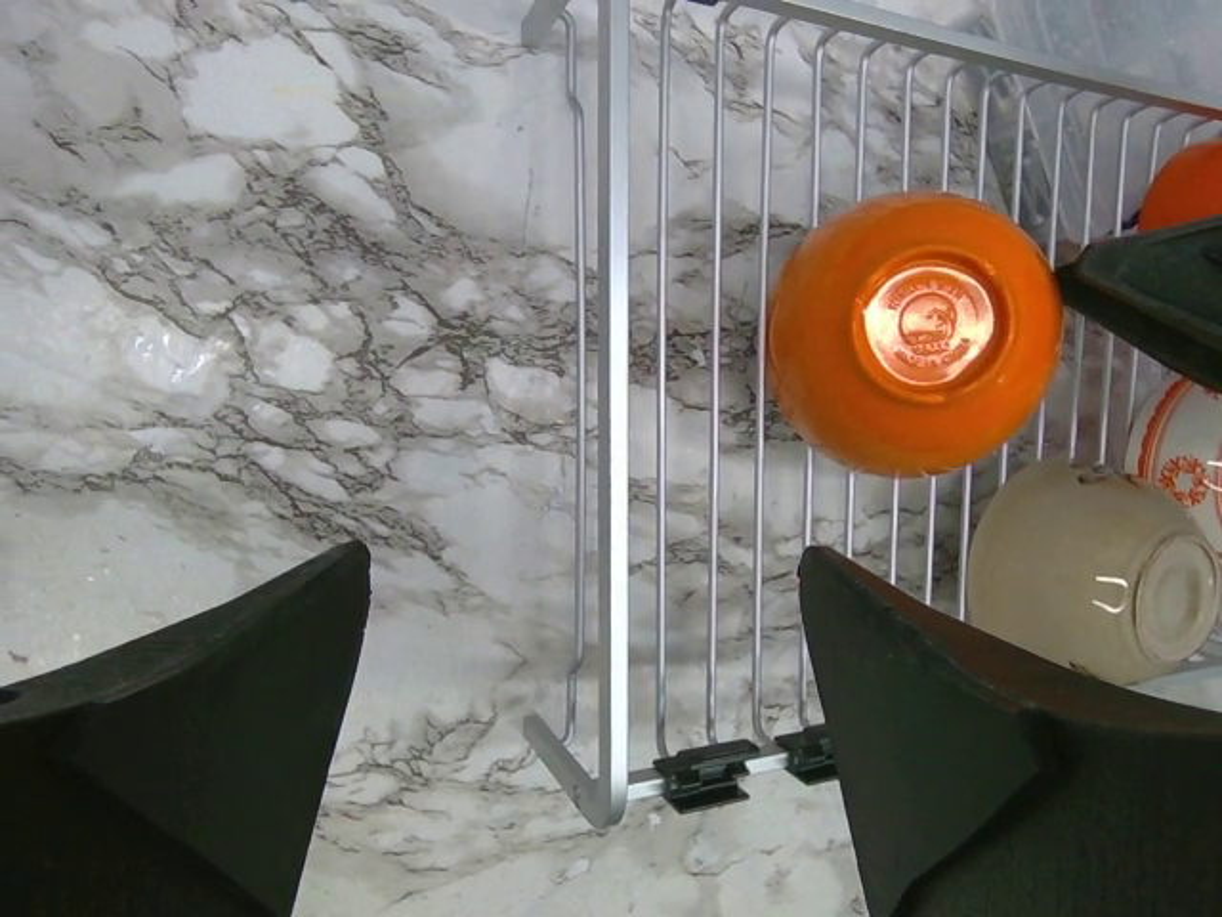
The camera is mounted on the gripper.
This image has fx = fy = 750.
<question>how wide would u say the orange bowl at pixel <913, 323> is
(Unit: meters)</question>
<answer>0.106 meters</answer>
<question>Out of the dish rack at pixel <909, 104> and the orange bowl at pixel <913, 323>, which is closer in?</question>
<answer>the orange bowl</answer>
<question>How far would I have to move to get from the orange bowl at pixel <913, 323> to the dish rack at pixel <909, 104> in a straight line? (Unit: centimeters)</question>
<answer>18.8 centimeters</answer>
